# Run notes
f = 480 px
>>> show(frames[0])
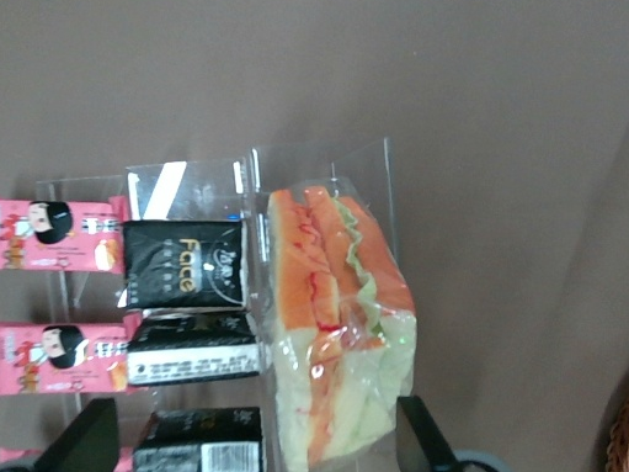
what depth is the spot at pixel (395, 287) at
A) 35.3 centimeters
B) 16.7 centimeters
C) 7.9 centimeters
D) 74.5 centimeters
B
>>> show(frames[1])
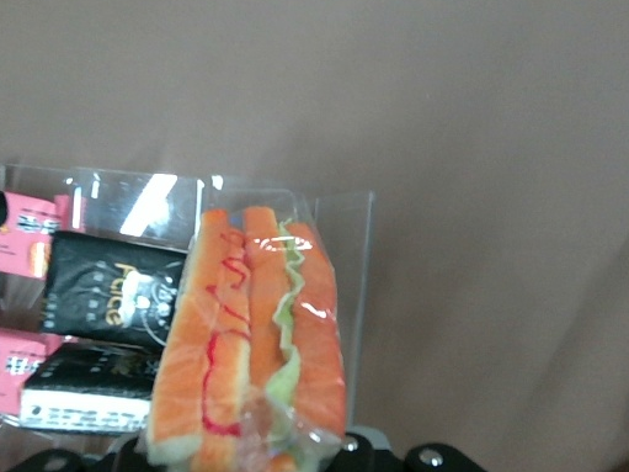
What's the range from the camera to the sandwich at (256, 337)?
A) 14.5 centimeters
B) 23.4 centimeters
A
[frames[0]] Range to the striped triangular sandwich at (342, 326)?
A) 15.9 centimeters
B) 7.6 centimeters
A
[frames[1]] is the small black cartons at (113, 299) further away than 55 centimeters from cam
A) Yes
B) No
B
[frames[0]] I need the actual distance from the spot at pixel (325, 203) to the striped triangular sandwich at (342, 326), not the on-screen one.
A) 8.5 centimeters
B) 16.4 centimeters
A
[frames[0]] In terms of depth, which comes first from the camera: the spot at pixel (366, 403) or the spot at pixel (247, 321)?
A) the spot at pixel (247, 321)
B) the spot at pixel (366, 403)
B
